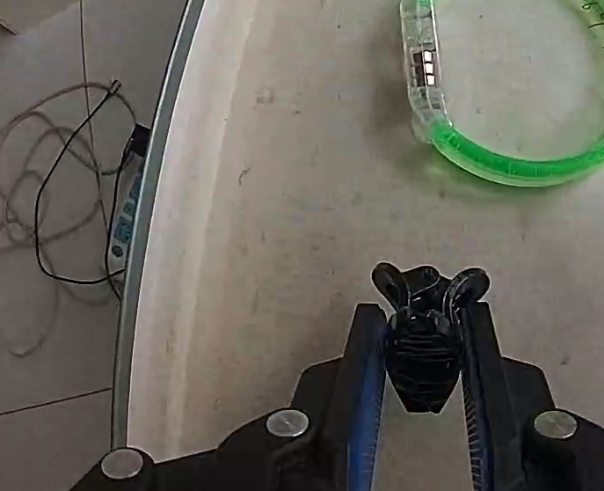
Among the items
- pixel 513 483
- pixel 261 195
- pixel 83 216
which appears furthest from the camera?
pixel 83 216

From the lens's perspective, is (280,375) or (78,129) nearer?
(280,375)

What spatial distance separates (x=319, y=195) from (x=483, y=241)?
0.049 metres

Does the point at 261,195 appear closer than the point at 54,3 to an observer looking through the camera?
Yes

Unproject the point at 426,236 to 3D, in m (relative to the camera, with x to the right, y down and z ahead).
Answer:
(0.034, -0.002, 0.148)

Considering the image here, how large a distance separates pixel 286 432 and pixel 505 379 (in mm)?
41

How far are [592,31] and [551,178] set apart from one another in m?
0.054

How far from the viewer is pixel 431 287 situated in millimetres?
119

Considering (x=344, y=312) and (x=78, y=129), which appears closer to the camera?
(x=344, y=312)

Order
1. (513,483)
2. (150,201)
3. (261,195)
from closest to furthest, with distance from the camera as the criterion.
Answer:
(513,483) < (150,201) < (261,195)

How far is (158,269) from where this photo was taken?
0.476 feet

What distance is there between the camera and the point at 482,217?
144mm

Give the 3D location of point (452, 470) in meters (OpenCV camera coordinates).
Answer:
(0.039, 0.065, 0.141)

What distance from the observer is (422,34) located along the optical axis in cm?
13.8

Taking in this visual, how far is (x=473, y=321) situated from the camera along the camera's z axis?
11.0 centimetres

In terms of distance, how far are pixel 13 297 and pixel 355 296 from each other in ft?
2.969

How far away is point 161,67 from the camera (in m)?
0.835

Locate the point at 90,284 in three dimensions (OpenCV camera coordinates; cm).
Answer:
(-34.3, 6.9, 83.0)

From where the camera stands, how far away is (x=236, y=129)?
0.167 meters

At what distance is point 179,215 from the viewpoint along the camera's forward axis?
15.1 centimetres

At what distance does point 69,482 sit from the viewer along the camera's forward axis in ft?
2.707

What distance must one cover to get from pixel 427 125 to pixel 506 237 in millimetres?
38
